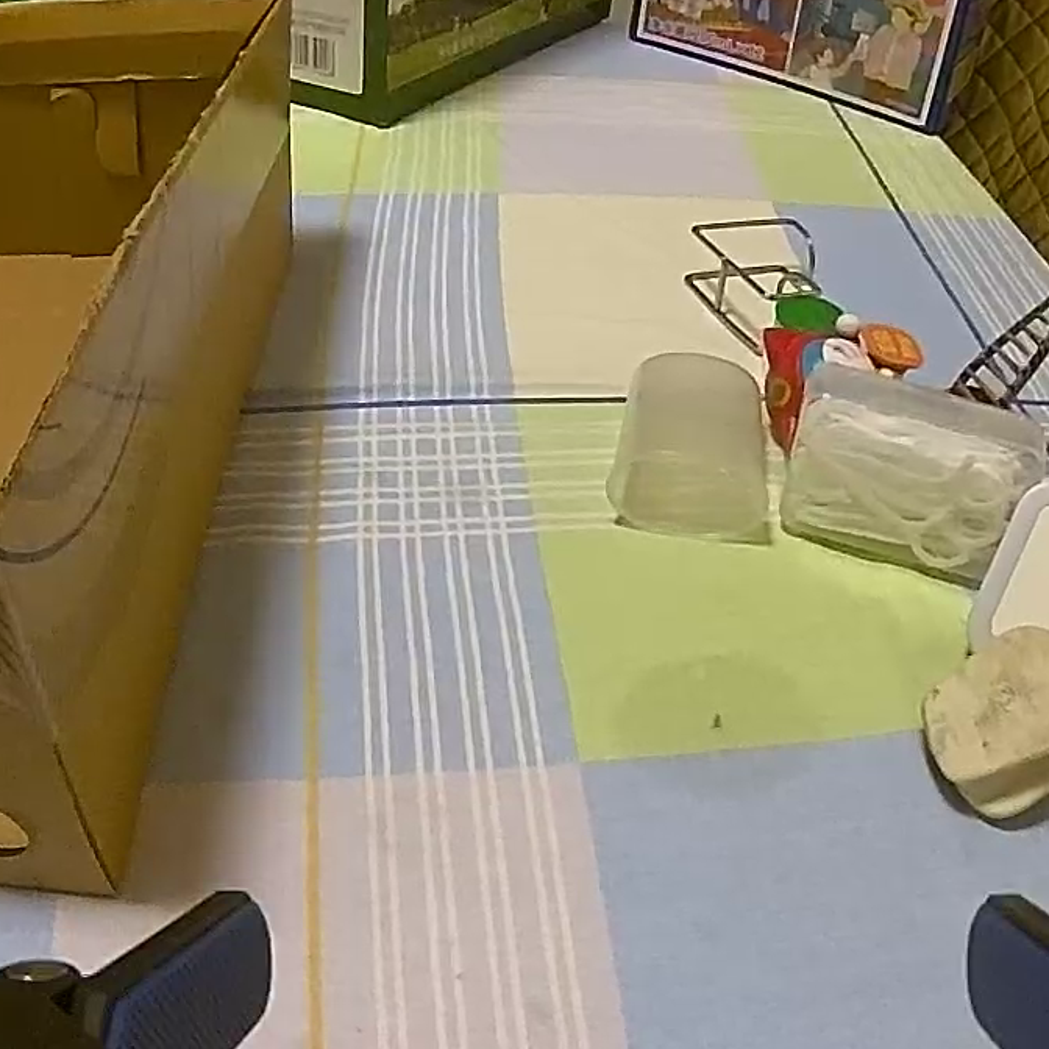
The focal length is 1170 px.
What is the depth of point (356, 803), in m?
0.312
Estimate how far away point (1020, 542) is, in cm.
35.5
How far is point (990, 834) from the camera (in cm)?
32.9
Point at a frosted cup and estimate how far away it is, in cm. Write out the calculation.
Position in the image: (692, 444)
Endpoints: (618, 445), (764, 445)
Size in the image = 764 - 618 = 146 px
Physical size: about 5.5 cm
Depth = focal length * physical size / size in the image = 1170 * 5.5 / 146 = 44.1 cm
